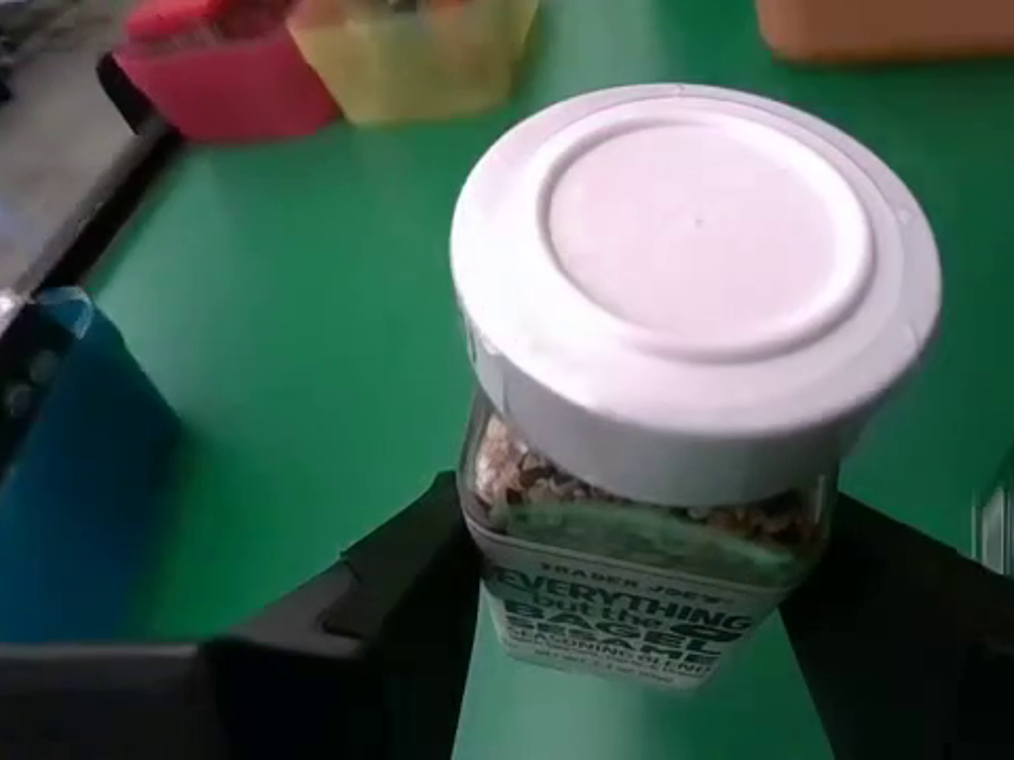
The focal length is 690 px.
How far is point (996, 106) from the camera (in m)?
0.335
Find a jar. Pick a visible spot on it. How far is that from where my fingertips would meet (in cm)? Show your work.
Where the fingertips would meet: at (621, 506), depth ≈ 11.0 cm
Jar: at (700, 273), depth ≈ 6.1 cm
Forward = object depth − fingertip depth = 6.1 − 11.0 = -4.9 cm
Right of the fingertips ≈ 0.3 cm
Down from the fingertips ≈ -2.9 cm
Distance = √(forward² + right² + down²) = √((-4.9)² + 0.3² + (-2.9)²) = 5.7 cm
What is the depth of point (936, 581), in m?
0.068
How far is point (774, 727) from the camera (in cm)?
19.5
